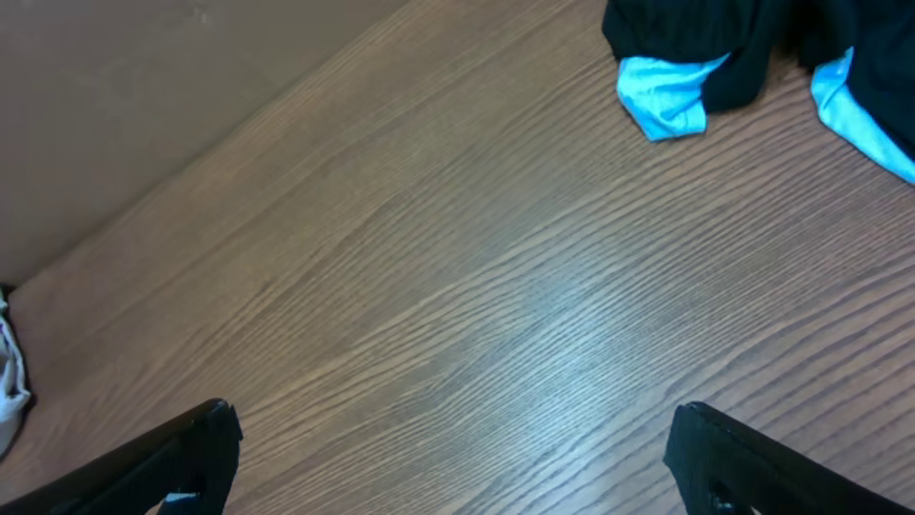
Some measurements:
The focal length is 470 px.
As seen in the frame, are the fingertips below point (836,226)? Yes.
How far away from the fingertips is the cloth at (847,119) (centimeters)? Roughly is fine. Roughly 41 cm.
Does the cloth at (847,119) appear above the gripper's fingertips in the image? Yes.
